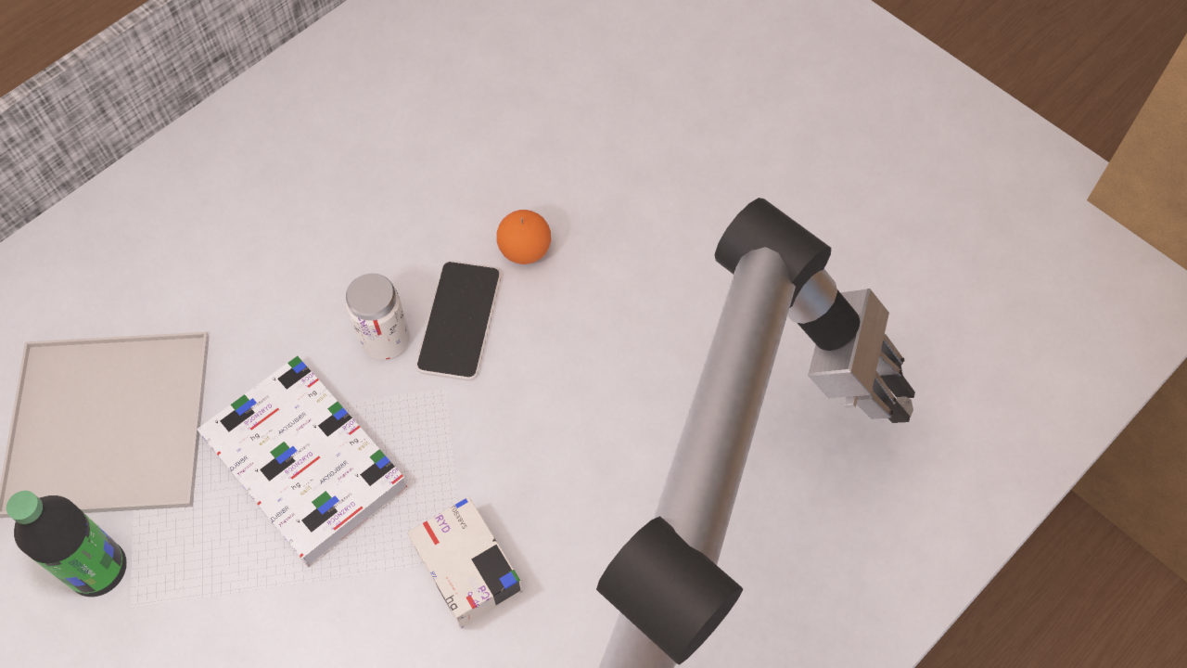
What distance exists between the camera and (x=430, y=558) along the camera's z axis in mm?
1351

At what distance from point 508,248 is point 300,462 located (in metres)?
0.358

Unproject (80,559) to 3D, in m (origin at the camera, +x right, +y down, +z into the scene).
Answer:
(-0.532, 0.234, 1.296)

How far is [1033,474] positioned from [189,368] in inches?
39.43

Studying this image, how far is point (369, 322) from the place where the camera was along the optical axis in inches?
56.31

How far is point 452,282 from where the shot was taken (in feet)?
5.102

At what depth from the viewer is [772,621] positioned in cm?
136.0

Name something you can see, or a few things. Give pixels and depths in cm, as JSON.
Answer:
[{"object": "tray", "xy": [108, 421], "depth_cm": 147.7}, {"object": "bottle", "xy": [67, 543], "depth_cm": 126.1}]

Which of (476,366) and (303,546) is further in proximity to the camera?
(476,366)

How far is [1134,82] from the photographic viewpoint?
8.193 ft

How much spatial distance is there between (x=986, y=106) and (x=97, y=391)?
1.197 metres

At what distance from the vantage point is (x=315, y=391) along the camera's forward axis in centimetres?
145.8

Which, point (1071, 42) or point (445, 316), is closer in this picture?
point (445, 316)

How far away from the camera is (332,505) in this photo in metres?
1.392

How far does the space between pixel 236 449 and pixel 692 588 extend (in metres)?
0.751

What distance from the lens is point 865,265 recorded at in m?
1.569

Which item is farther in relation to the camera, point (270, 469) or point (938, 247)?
point (938, 247)

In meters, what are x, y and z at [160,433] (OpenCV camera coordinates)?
(-0.508, 0.117, 1.469)
